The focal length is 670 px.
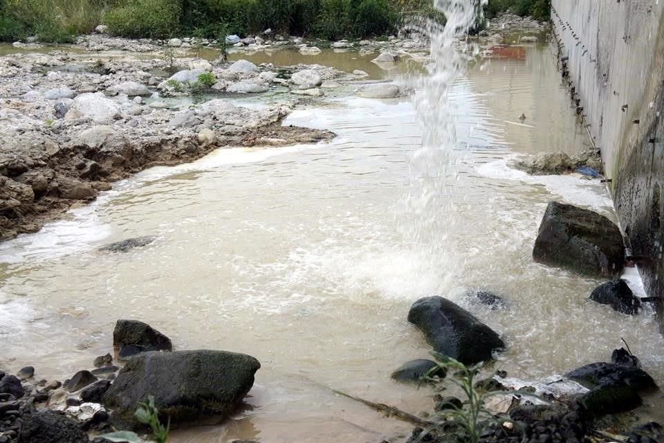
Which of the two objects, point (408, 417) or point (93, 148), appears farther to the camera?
point (93, 148)

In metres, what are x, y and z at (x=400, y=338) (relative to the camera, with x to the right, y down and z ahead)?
(0.52, 0.88, 5.07)

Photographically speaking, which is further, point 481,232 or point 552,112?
point 552,112

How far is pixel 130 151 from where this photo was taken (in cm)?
982

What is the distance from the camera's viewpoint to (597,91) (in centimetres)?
1012

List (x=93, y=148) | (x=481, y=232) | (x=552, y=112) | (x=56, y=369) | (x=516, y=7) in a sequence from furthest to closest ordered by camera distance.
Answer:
1. (x=516, y=7)
2. (x=552, y=112)
3. (x=93, y=148)
4. (x=481, y=232)
5. (x=56, y=369)

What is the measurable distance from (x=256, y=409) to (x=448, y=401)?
1.19 meters

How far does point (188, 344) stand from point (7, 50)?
24.6 m

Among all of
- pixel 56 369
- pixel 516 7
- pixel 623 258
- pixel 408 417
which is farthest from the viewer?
pixel 516 7

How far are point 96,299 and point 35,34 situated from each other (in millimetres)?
26292

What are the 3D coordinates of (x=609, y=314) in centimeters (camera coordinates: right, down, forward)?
(218, 73, 531)

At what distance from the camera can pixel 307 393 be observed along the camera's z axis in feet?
14.2

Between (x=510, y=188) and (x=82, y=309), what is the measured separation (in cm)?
531

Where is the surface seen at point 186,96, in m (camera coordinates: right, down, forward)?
(-3.48, -2.98, 16.09)

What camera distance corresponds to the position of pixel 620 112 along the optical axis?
754 cm

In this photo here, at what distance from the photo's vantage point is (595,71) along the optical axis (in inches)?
416

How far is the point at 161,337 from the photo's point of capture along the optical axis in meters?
4.92

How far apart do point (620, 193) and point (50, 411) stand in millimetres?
6000

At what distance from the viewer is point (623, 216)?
22.7ft

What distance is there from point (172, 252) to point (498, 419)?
4527 mm

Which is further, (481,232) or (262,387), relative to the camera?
(481,232)

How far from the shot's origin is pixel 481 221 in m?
7.37

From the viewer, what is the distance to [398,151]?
1037 centimetres
